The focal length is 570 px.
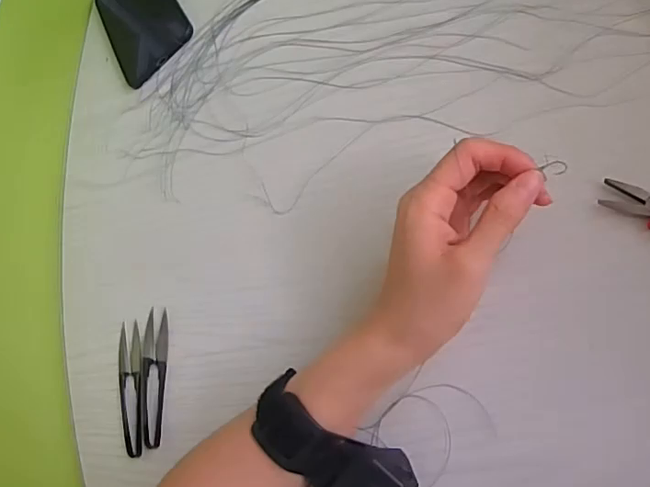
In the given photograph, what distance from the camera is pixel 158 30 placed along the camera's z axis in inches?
19.37

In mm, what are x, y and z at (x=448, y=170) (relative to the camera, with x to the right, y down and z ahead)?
(61, -36, 272)

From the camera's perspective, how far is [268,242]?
0.394 meters

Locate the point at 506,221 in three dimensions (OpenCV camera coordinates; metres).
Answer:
(0.088, -0.010, 0.263)

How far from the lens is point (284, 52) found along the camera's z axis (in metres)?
0.426

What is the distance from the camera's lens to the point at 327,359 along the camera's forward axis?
312 millimetres

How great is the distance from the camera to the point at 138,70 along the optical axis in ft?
1.604

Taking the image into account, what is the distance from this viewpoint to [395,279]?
28.7 cm

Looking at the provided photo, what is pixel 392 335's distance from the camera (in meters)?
0.291

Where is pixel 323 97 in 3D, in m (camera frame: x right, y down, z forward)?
(-0.004, -0.104, 0.401)

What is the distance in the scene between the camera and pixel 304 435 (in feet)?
0.975

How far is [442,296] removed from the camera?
0.896ft

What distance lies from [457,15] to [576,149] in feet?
0.447
